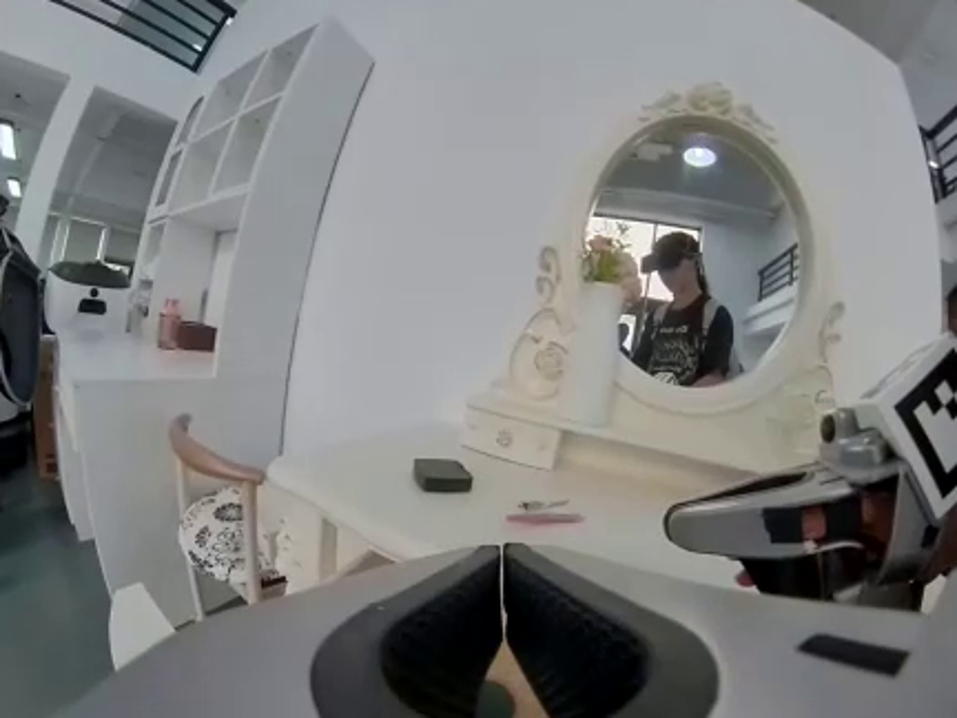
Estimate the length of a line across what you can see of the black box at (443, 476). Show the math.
Physical size: about 7.1 cm
Opposite edges: (413, 476), (470, 476)
Size in the image = 470 - 413 = 57 px
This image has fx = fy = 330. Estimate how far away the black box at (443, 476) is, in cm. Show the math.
Distance = focal length * physical size / size in the image = 330 * 7.1 / 57 = 41.1 cm
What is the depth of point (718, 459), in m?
0.508
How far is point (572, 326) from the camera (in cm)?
59.1
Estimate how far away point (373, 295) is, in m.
0.843
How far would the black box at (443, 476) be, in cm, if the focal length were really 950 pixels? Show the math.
Distance = focal length * physical size / size in the image = 950 * 7.1 / 57 = 118.3 cm
